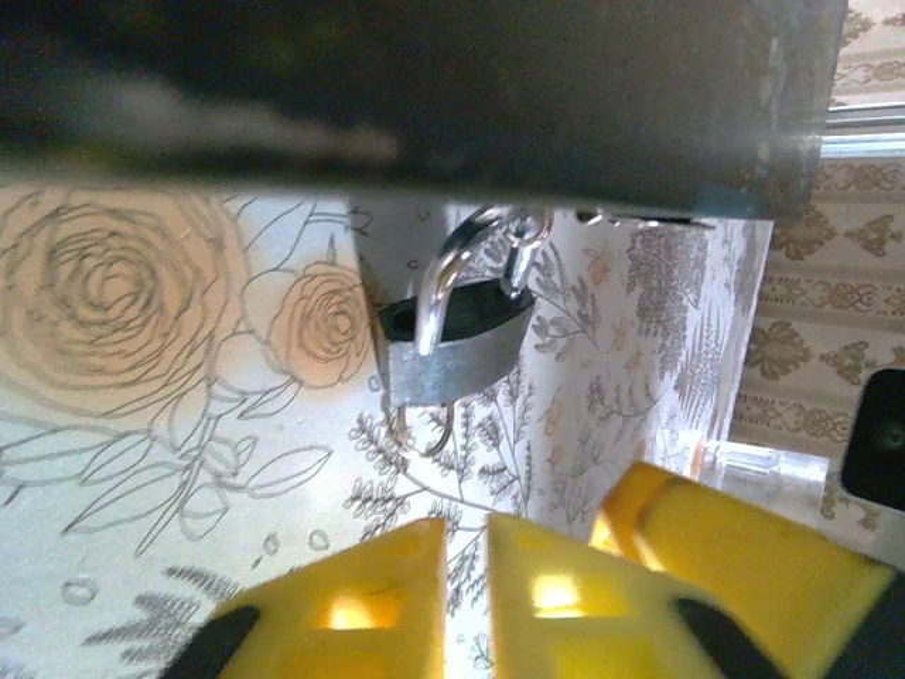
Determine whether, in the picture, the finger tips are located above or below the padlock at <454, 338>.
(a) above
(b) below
(b)
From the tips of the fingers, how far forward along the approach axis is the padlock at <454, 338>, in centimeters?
2.9 centimeters
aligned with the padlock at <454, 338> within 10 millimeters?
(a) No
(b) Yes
(a)
